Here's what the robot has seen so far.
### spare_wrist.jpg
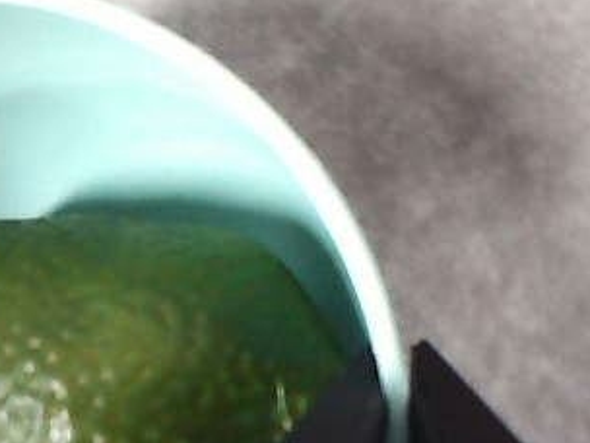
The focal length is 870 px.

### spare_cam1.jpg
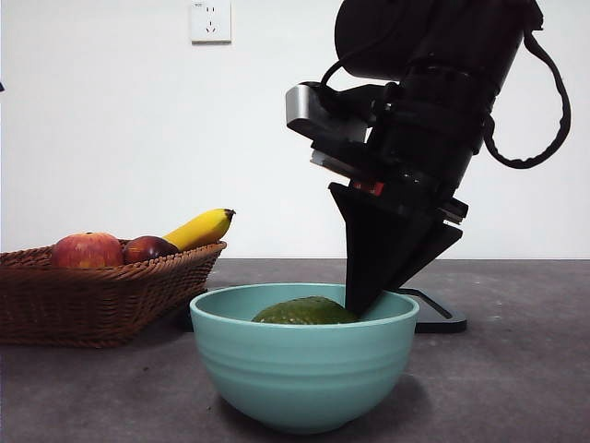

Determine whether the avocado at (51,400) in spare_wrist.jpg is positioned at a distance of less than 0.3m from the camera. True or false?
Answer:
True
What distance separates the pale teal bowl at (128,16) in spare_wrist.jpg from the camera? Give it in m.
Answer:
From the lens, the pale teal bowl at (128,16) in spare_wrist.jpg is about 0.116m away.
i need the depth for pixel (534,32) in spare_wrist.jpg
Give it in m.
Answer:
The image puts pixel (534,32) in spare_wrist.jpg at a depth of 0.151m.
